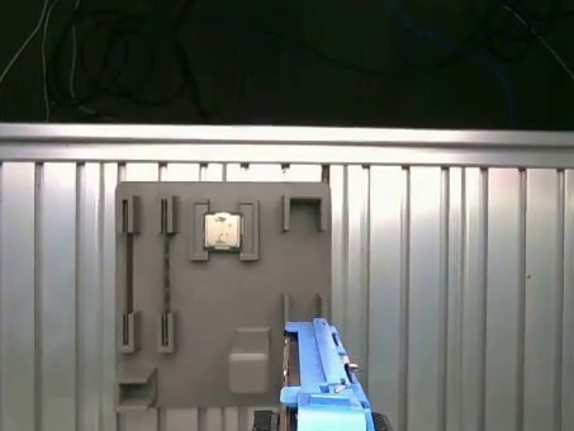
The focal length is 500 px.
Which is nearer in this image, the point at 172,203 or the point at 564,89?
the point at 172,203

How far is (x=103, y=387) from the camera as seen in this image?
0.479m

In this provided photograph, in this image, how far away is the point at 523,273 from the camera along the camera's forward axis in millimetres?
495

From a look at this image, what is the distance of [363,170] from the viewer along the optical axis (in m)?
0.497

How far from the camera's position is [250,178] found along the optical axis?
0.489m

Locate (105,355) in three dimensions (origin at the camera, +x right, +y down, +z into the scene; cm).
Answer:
(-17.6, 13.6, 48.0)

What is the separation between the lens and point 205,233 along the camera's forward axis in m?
0.467

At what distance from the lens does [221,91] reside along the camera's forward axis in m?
1.324

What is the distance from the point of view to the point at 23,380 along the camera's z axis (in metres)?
0.476

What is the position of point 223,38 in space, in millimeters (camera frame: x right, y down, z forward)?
(-165, -459, 1326)

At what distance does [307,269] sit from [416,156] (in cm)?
15.5

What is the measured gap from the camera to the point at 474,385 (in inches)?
19.24

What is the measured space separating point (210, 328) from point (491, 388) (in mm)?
284

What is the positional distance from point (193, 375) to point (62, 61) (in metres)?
1.127

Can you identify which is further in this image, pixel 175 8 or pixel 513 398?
pixel 175 8

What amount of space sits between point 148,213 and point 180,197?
0.033m

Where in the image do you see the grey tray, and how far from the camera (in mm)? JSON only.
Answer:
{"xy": [180, 346], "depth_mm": 474}
